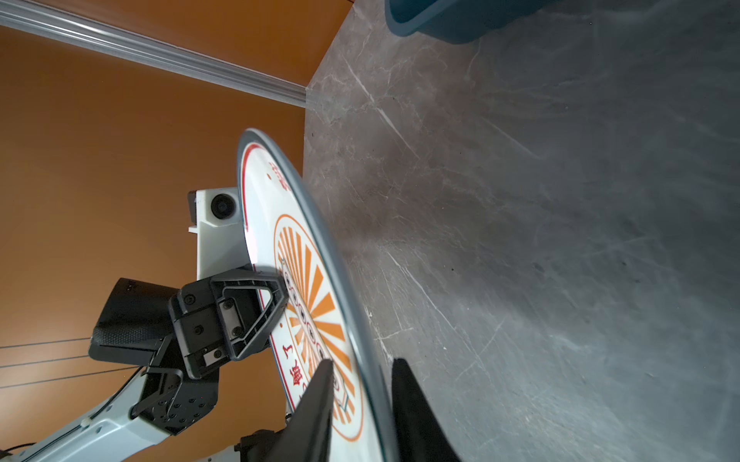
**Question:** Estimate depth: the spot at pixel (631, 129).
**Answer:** 13.6 centimeters

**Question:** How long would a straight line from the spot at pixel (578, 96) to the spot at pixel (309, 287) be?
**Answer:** 19.2 centimeters

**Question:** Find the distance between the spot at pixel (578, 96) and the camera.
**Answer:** 15.8 centimeters

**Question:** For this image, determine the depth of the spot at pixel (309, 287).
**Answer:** 14.1 centimeters

